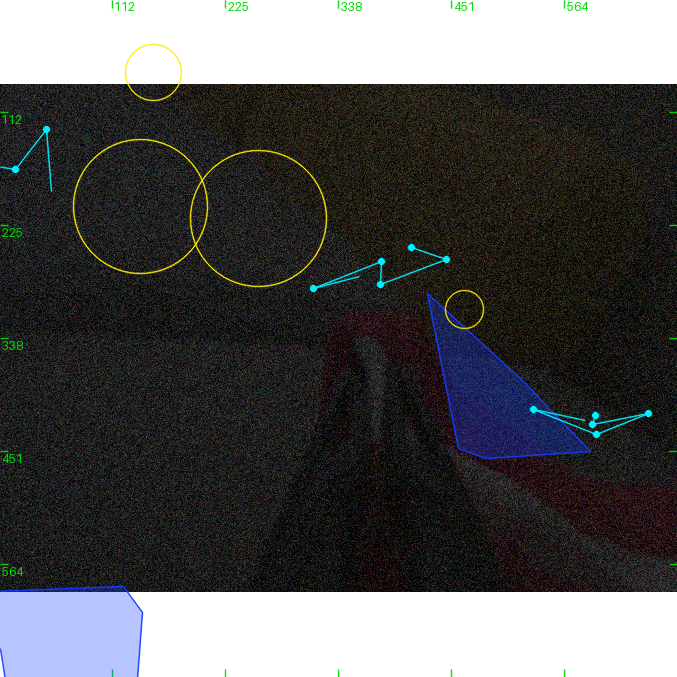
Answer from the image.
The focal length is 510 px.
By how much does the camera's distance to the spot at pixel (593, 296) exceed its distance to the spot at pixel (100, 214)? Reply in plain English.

Depth difference is 0.244 m.

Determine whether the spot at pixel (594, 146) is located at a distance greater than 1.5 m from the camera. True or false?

false

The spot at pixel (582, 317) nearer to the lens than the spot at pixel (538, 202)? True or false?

false

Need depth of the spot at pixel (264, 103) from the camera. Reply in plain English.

The depth is 1.466 m.

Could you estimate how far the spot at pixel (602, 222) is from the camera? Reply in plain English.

Depth: 0.744 m.

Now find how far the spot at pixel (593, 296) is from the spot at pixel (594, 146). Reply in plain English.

Roughly 0.243 m.

